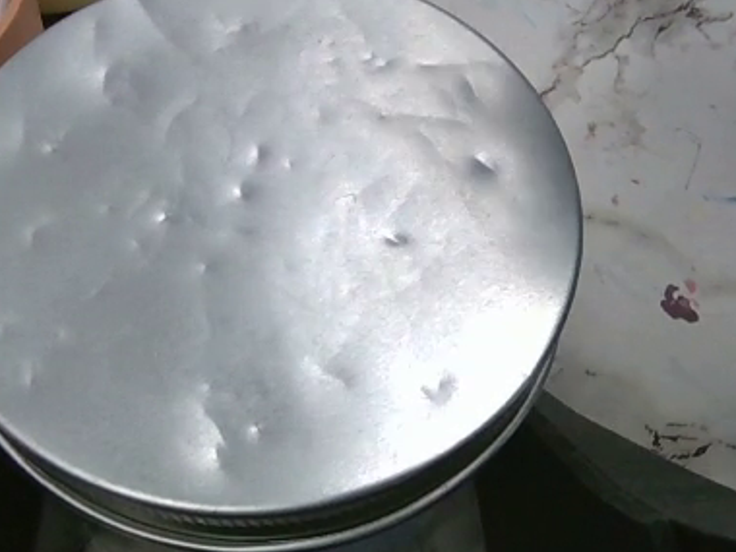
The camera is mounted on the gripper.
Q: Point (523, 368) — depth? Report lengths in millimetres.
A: ~85 mm.
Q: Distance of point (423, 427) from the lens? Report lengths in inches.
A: ~3.2 in.
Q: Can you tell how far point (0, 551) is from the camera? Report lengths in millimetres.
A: ~112 mm.
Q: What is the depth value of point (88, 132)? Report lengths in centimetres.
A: ~9.6 cm.
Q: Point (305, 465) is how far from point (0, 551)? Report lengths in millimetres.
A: ~65 mm.
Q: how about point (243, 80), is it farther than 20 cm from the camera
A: No.
